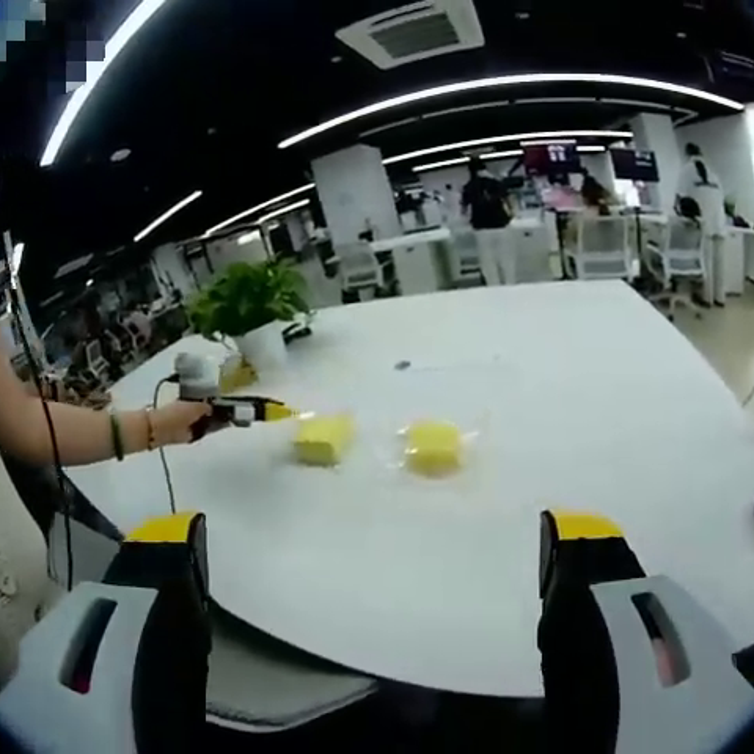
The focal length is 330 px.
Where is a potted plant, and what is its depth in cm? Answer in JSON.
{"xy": [255, 297], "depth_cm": 87.3}
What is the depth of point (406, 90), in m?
2.98
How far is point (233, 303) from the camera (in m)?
0.85
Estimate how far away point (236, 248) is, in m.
5.39
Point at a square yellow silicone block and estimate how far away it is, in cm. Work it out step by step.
Location: (322, 440)
Opposite edges: (294, 440), (351, 440)
Size in the image = 351 - 294 = 57 px
True size ~ 9.1 cm
Distance = focal length * true size / size in the image = 330 * 9.1 / 57 = 52.7 cm
